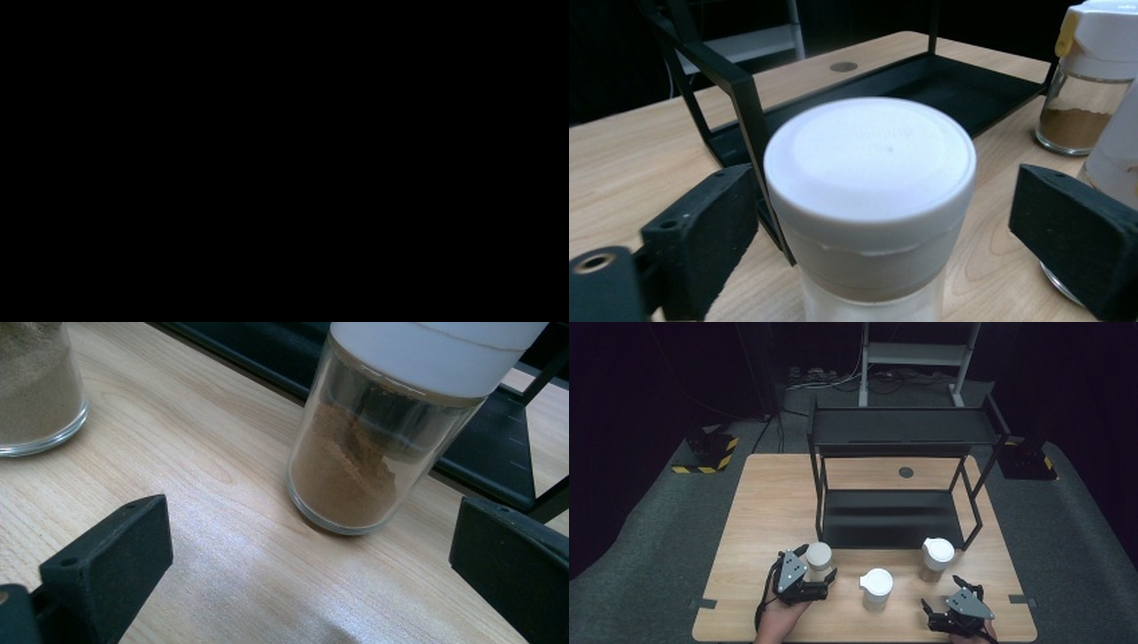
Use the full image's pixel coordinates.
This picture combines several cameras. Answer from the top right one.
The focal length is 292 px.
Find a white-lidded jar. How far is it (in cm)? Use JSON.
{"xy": [871, 201], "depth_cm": 6.2}
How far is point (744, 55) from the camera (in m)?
1.75
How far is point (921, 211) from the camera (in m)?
0.06
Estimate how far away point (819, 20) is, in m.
2.04
